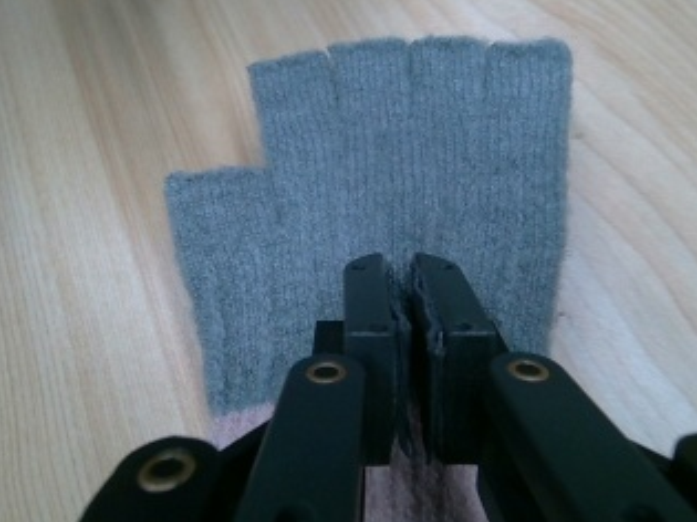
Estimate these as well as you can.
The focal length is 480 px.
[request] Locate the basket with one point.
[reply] Basket not found
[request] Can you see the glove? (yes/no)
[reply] Yes
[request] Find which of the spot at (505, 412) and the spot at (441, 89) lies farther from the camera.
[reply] spot at (441, 89)
